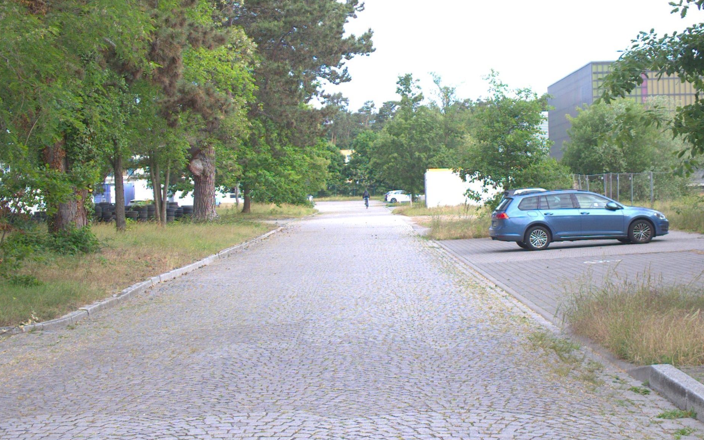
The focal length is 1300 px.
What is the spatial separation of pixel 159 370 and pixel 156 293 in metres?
10.3

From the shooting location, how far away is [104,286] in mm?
20505

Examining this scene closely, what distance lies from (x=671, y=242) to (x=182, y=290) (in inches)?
585

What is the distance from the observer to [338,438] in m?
8.08

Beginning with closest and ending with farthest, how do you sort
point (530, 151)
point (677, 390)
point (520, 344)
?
point (677, 390)
point (520, 344)
point (530, 151)

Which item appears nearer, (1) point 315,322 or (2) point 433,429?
(2) point 433,429

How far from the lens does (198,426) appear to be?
8531 millimetres

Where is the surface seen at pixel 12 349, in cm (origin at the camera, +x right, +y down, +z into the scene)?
(-374, 142, 1431)

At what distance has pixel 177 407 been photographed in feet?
30.9

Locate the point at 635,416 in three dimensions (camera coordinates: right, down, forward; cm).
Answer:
(195, 134, 893)

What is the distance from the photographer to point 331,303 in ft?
59.2

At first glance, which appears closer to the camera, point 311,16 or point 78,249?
point 78,249

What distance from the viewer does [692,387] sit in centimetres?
927

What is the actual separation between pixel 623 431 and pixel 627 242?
87.1 feet

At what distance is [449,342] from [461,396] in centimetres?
356

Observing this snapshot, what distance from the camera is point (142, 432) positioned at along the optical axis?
8.29 m

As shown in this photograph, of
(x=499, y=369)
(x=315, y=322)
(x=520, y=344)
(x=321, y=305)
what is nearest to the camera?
(x=499, y=369)

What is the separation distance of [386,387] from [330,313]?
6.31 metres

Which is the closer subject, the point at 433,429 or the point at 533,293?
the point at 433,429

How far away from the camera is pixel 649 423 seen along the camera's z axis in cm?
868

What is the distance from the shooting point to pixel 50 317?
16494 mm

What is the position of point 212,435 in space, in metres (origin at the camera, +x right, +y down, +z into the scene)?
(-0.88, 1.36, 8.27)

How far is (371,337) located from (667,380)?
14.7 ft
